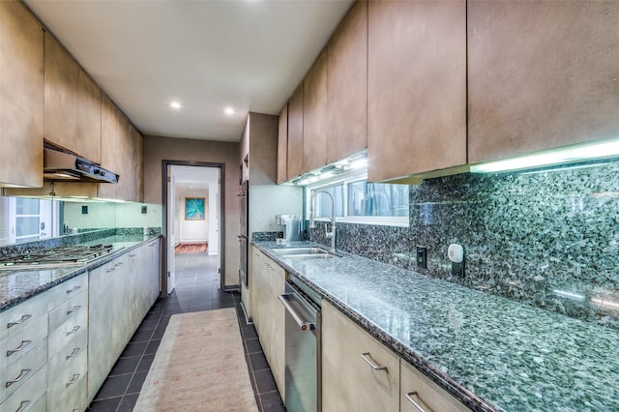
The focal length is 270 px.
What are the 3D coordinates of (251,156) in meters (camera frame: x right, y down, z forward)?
(-0.69, -0.59, 3.22)

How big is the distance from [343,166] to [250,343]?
1.92m

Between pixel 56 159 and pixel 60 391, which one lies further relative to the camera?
pixel 56 159

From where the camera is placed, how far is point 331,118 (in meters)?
1.83

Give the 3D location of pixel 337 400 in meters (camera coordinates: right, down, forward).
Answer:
(0.11, 0.74, 1.03)

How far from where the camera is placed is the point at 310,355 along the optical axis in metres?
1.28

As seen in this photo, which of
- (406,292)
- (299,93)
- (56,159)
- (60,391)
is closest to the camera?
(406,292)

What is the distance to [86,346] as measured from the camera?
1705 millimetres

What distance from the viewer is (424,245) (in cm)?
142

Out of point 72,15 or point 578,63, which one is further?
point 72,15

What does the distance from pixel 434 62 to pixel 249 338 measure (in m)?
2.76

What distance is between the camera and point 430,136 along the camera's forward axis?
968 millimetres

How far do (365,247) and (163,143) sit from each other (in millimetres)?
3736

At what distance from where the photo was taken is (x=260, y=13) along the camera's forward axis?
1.62 metres

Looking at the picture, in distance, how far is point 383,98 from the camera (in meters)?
1.24

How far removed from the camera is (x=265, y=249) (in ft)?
7.92

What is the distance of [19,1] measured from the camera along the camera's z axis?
4.87 ft

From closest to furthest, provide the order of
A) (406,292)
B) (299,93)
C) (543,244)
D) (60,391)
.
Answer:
(543,244)
(406,292)
(60,391)
(299,93)

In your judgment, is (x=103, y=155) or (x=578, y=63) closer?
(x=578, y=63)

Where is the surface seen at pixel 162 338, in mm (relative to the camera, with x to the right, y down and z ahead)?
(-1481, 1334, 2730)

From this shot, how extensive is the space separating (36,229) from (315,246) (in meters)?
2.47

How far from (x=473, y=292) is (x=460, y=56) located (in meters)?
0.88

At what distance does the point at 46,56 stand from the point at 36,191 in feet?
3.45
